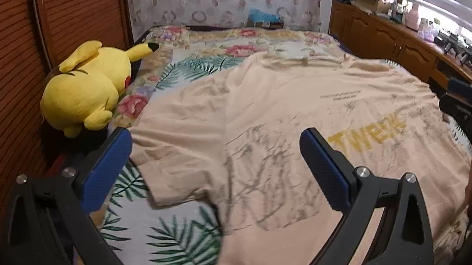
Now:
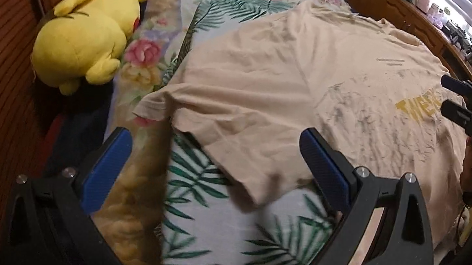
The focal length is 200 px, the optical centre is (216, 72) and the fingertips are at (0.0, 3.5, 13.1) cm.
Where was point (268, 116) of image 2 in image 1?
[181, 149]
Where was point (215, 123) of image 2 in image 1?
[144, 151]
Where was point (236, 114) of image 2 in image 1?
[159, 147]
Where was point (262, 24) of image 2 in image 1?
[206, 81]
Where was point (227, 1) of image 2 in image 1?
[187, 63]
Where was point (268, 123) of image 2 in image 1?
[178, 153]
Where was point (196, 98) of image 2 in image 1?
[139, 136]
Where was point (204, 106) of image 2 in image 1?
[141, 141]
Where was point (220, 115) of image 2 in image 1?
[149, 147]
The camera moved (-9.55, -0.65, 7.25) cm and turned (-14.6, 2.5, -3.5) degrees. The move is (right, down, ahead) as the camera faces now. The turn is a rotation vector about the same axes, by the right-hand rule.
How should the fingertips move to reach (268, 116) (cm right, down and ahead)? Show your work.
Same point in image 1: (181, 149)
Lens distortion: small
With the camera's turn undone = (181, 149) rotated by (14.6, -2.5, 3.5) degrees = (171, 93)
Shift in x = 171 - 268 = -97 px
Pixels from centre = 171 - 216 = -45 px
Depth = (focal length * move right - pixels from centre * move ahead) / shift = (200 * (-9.55) - (-45) * 7.25) / (-97) = (-1910 - (-326.25)) / (-97) = -1583.75 / (-97) = 16.3 cm
Right of the camera ~ 4.4 cm
Down from the camera ~ 3.8 cm
From the fingertips = (right, down, depth) - fingertips = (4.4, 3.8, 16.3) - (0.0, 3.5, 13.1) = (4.4, 0.3, 3.2) cm
Would closing now pinch that exact spot? no
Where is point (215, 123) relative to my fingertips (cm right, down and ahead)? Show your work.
Same point in image 1: (144, 151)
Lens distortion: too large to triangulate
Estimated depth ~ 14.9 cm
Right of the camera = (x - centre x) * depth / focal length = (215 - 216) * 14.9 / 200 = -0.1 cm
Down from the camera = (y - centre y) * depth / focal length = (123 - 72) * 14.9 / 200 = 3.8 cm
From the fingertips = (right, down, depth) - fingertips = (-0.1, 3.8, 14.9) - (0.0, 3.5, 13.1) = (-0.1, 0.3, 1.8) cm
Would closing now pinch that exact spot? no
